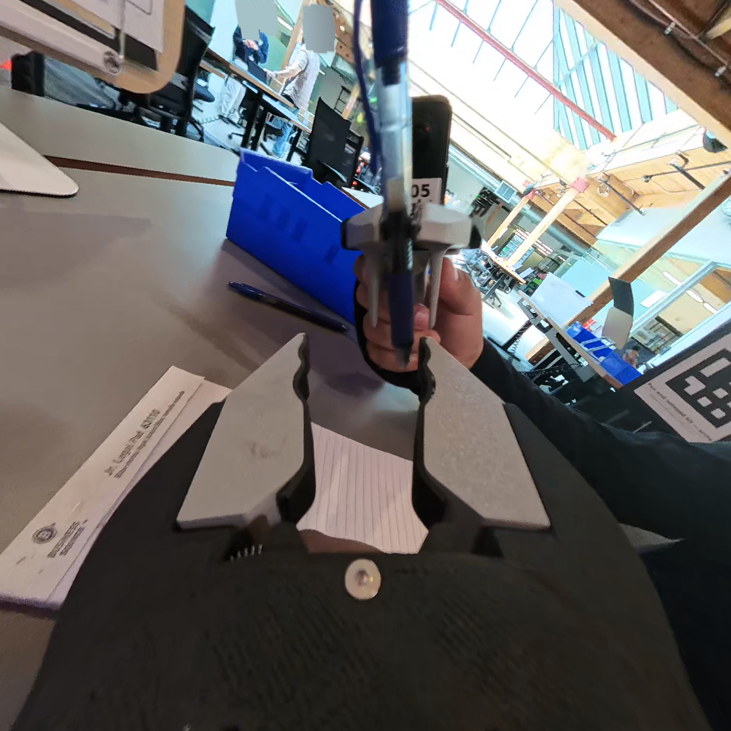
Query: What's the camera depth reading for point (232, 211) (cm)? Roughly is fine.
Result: 38 centimetres
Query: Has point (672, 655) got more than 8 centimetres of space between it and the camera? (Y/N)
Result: N
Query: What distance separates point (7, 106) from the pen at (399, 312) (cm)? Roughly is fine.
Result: 54 centimetres
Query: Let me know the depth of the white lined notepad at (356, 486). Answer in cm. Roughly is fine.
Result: 22 centimetres
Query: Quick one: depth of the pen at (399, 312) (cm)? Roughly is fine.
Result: 13 centimetres
